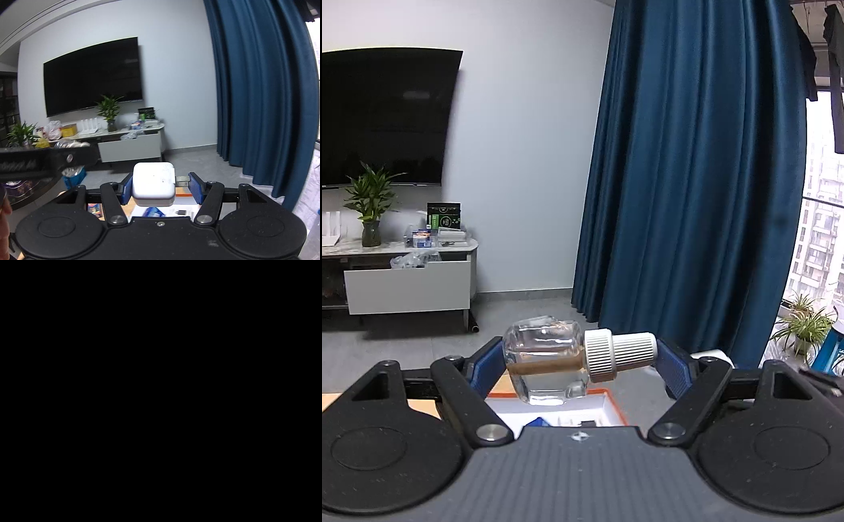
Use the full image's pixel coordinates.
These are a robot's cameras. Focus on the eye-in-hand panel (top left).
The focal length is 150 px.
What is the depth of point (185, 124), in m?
1.826
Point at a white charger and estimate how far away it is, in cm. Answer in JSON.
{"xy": [153, 184], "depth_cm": 12.0}
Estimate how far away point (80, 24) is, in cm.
135.4
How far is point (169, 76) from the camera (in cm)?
164.0
